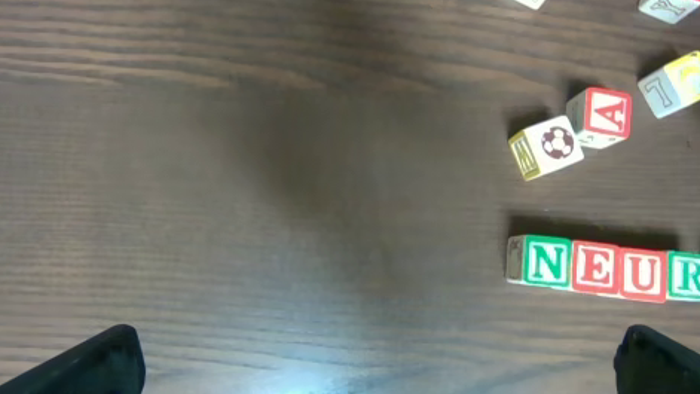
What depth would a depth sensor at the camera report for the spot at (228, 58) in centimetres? 32.8 centimeters
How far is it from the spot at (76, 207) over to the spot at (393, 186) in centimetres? 20.2 centimeters
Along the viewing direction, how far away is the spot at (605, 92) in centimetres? 29.8 centimeters
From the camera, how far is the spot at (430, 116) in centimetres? 32.5 centimeters
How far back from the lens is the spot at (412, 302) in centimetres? 30.7 centimeters
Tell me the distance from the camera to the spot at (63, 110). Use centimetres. 32.1 centimeters
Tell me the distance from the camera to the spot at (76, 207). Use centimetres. 31.3 centimeters
